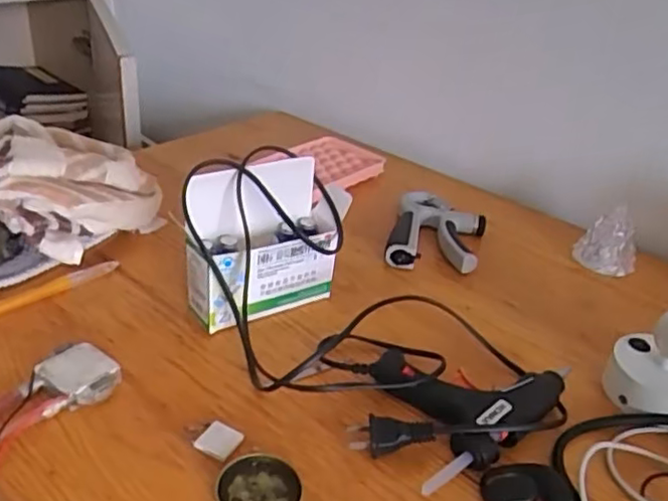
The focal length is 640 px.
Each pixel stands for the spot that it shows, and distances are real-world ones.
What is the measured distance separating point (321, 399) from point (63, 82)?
3.805ft

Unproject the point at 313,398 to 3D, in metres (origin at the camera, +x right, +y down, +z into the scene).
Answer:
(-0.015, 0.106, 0.461)

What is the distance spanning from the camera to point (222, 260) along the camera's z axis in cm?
48.8

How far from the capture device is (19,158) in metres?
0.53

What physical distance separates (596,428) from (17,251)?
0.50 m

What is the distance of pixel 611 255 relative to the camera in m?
0.64

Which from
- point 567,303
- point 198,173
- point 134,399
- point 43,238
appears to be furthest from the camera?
point 567,303

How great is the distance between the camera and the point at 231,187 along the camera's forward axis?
1.655ft

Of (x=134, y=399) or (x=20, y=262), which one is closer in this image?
(x=134, y=399)

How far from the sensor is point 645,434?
46.3 centimetres

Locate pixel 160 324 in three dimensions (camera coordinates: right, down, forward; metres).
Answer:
(-0.141, 0.060, 0.520)

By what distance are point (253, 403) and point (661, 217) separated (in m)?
0.57

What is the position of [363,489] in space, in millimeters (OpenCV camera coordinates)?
(19, 150, 403)

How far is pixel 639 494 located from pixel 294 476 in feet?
0.73

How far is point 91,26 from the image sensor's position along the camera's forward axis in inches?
47.43

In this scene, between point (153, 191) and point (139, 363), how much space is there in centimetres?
21.2

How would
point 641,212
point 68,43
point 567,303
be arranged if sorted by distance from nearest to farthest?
1. point 567,303
2. point 641,212
3. point 68,43

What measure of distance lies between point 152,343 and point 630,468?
1.163 ft

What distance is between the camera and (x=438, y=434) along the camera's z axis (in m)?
0.42

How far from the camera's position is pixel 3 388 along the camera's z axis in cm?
42.7

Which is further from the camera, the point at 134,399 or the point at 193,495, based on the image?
the point at 134,399

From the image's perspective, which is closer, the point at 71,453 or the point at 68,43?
the point at 71,453

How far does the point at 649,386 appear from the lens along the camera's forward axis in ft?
1.54
